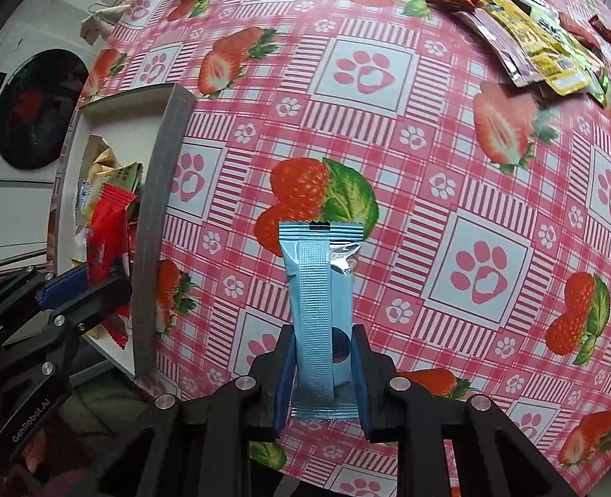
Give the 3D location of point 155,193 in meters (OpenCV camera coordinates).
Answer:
(-0.137, -0.051, 0.212)

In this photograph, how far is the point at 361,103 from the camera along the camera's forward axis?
0.597ft

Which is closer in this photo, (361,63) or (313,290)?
(313,290)

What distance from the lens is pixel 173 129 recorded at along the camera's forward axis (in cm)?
20.8

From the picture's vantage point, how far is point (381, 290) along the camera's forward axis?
0.606ft

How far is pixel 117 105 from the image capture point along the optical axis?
23.5 centimetres

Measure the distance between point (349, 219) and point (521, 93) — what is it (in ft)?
0.635

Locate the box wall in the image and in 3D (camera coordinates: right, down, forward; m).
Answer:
[156, 210], at (-0.139, -0.036, 0.219)

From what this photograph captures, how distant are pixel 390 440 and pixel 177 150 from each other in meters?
0.267

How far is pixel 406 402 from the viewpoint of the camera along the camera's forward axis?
6.4cm

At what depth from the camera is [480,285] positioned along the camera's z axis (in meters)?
0.164

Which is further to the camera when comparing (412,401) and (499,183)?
(499,183)

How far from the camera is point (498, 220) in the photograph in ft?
0.518

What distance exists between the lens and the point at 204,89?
0.219 m

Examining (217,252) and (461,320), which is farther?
(217,252)

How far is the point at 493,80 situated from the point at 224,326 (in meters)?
0.319

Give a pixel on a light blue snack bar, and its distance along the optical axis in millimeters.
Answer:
(319, 297), 107 millimeters

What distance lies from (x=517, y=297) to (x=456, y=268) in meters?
0.061

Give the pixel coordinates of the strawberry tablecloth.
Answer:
(451,184)

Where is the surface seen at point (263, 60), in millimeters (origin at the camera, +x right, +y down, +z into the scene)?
(-41, -175, 201)
